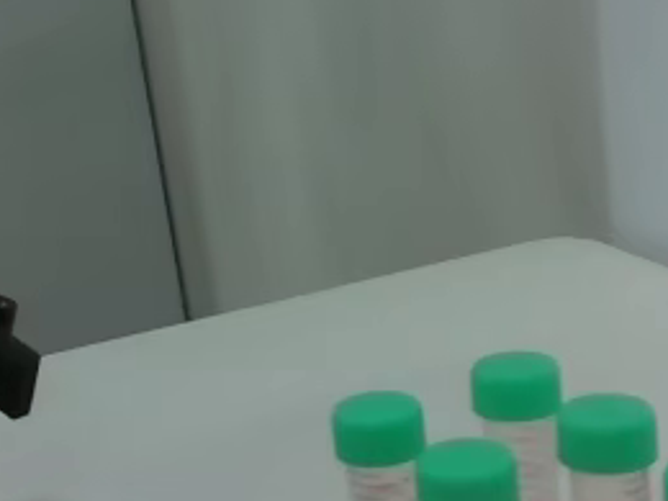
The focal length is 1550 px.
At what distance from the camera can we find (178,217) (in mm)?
1940

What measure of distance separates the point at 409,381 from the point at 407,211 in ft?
1.774

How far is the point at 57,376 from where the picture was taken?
766 mm

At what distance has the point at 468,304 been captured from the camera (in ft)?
2.655

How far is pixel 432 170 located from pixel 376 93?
0.331ft

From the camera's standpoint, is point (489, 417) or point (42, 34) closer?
point (489, 417)

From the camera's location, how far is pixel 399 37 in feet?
3.895

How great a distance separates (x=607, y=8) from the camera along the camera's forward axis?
2.740ft

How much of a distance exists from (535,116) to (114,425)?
44.1 centimetres

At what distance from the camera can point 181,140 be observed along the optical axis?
71.44 inches

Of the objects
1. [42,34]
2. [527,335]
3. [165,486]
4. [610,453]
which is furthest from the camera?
[42,34]

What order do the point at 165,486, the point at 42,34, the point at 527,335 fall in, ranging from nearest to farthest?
the point at 165,486
the point at 527,335
the point at 42,34

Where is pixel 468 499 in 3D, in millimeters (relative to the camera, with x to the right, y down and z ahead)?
(28, 52, 325)

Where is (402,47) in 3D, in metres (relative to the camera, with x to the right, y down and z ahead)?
(0.052, -0.155, 1.188)

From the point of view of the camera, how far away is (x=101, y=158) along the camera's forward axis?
6.291 ft

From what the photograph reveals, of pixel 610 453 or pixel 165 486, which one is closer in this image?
pixel 610 453

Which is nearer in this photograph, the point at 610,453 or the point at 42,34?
the point at 610,453

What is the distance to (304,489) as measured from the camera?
2.027ft

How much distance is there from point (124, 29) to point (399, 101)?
73.0 centimetres

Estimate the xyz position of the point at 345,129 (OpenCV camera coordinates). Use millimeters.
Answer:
(10, -103, 1326)

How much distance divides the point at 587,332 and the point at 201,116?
3.314ft

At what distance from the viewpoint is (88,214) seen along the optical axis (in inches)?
77.09

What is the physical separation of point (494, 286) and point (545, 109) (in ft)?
0.728
